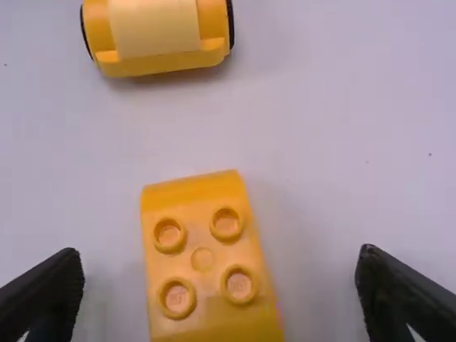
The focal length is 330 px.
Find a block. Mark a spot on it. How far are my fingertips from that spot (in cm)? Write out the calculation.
Where the fingertips would meet: at (218, 265), depth ≈ 9.5 cm
Block: at (208, 262), depth ≈ 8.5 cm
Ahead = object depth - fingertip depth = 8.5 - 9.5 = -1.0 cm
Right of the fingertips ≈ -0.3 cm
Down from the fingertips ≈ -0.5 cm
Distance = sqrt(ahead^2 + right^2 + down^2) = sqrt((-1.0)^2 + (-0.3)^2 + (-0.5)^2) = 1.2 cm
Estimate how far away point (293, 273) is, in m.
0.106
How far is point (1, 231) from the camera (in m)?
0.116
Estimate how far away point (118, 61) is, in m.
0.127
